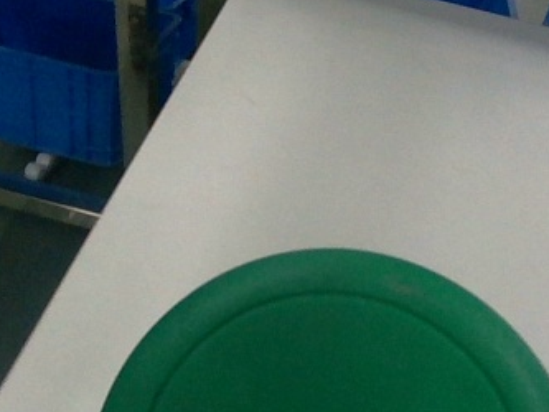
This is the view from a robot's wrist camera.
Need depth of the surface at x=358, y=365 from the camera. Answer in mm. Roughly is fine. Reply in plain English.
Looking through the camera, the surface at x=358, y=365 is about 64 millimetres away.

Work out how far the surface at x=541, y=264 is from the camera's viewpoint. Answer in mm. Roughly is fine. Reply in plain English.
From the viewpoint of this photo, the surface at x=541, y=264 is 388 millimetres away.

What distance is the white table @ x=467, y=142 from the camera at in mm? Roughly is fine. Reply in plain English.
Judging by eye, the white table @ x=467, y=142 is 463 millimetres from the camera.

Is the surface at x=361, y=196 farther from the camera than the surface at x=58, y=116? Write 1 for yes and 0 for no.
0

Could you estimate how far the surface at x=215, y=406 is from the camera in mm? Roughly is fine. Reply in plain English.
Looking through the camera, the surface at x=215, y=406 is about 63 millimetres away.

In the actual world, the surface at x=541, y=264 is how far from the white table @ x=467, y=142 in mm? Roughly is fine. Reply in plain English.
Going straight from the surface at x=541, y=264 to the white table @ x=467, y=142 covers 111 millimetres.

